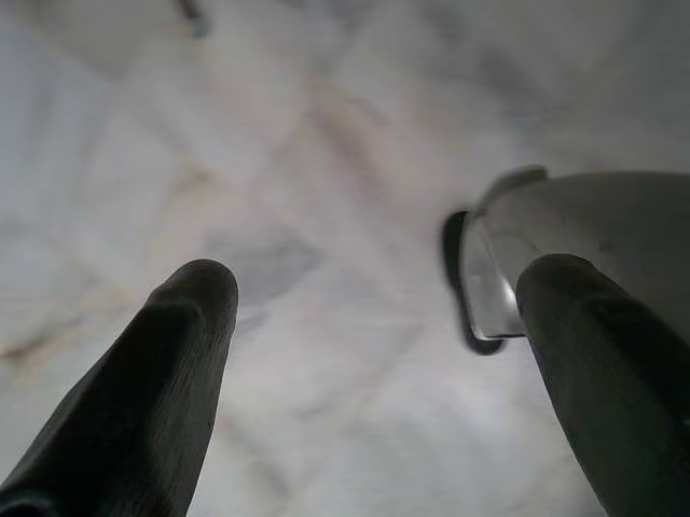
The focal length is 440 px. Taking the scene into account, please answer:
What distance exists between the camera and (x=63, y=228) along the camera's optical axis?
825 mm

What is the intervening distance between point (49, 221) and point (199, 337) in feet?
3.08

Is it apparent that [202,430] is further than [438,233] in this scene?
No

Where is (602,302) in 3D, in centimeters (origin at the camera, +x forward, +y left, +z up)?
(7.6, -4.4, -0.8)

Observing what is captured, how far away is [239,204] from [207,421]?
57.9 centimetres

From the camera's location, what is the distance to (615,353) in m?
0.07

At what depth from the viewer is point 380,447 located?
2.105 ft

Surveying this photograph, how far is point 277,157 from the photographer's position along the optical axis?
0.61 meters

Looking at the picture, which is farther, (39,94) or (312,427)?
(39,94)

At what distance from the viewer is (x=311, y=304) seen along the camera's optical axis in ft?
2.06

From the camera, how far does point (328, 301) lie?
622 millimetres

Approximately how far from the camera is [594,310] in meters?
0.07

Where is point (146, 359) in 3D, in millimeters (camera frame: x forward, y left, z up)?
(64, 30, -15)

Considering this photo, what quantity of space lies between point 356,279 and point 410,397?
18.7cm

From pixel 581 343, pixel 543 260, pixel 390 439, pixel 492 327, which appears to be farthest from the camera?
pixel 390 439

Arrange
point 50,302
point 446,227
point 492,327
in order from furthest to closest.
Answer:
1. point 50,302
2. point 446,227
3. point 492,327

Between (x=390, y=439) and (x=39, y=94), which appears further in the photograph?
(x=39, y=94)

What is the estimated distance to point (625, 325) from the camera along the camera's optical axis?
0.07 metres

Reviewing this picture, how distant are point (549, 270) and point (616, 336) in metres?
0.03

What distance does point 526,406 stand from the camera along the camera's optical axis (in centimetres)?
60.8

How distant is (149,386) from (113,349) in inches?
0.42

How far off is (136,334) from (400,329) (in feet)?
1.84

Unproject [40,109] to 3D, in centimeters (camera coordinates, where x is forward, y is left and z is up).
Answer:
(84.6, 59.7, 28.8)
